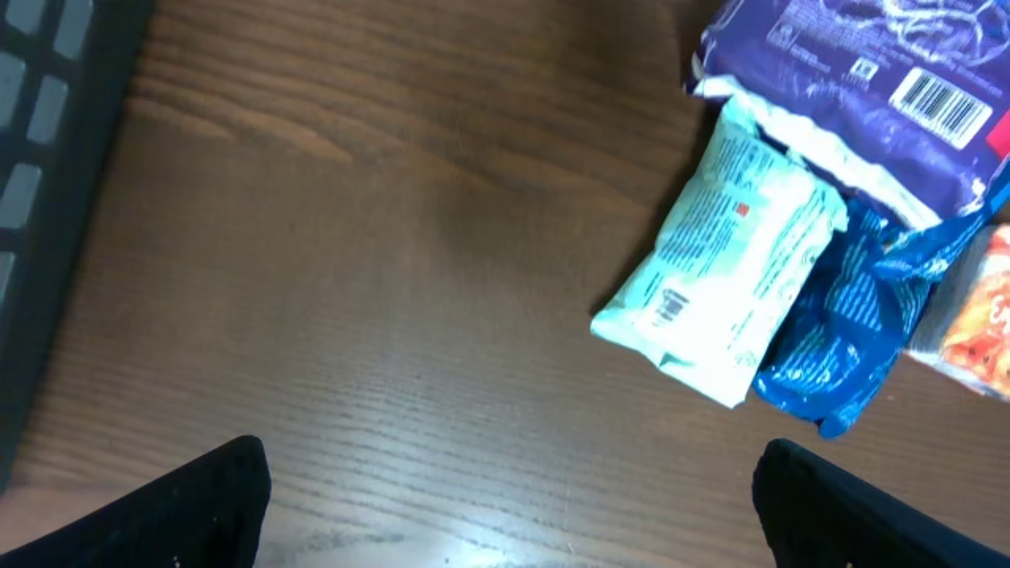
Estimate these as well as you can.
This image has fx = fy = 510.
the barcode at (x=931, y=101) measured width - 21 mm
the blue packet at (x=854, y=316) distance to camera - 239 mm
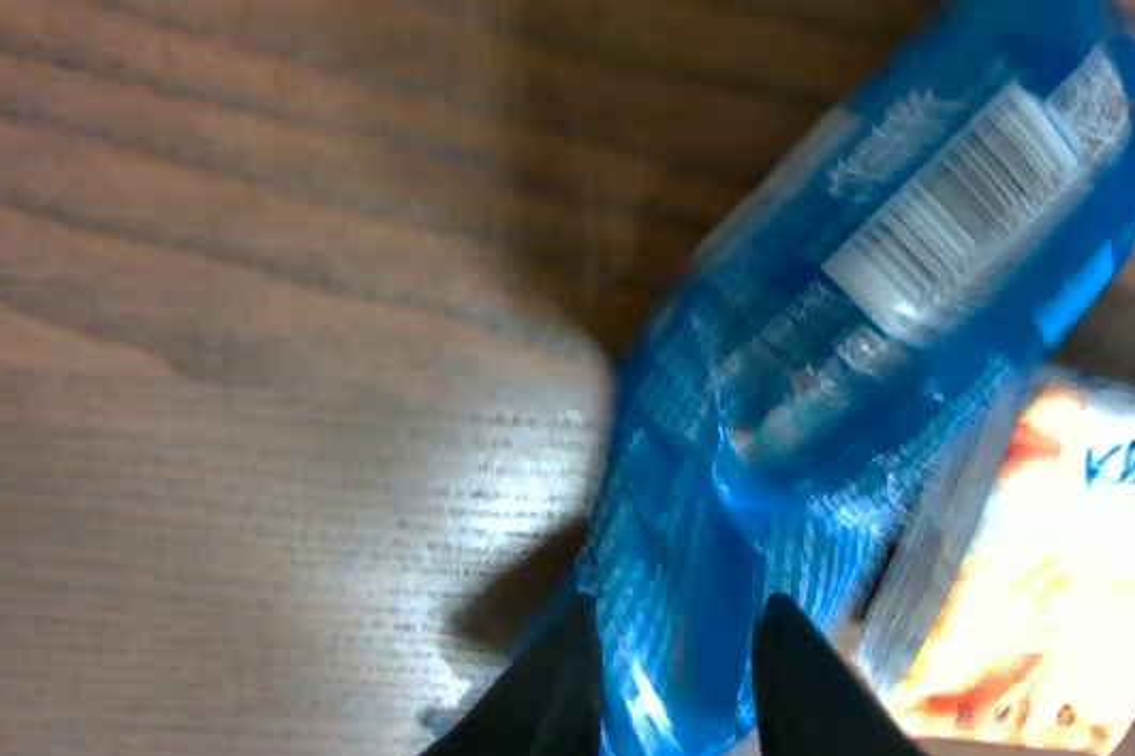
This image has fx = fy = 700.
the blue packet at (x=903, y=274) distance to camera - 98 mm
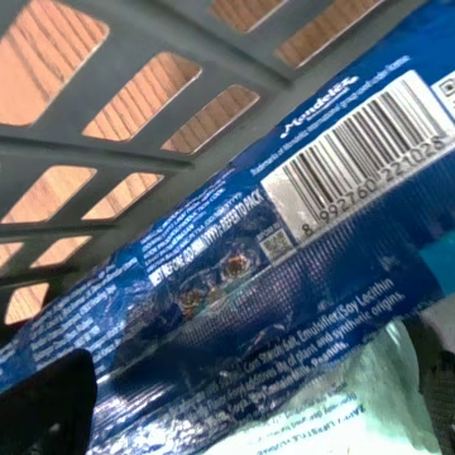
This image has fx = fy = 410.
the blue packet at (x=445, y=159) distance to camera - 75 mm
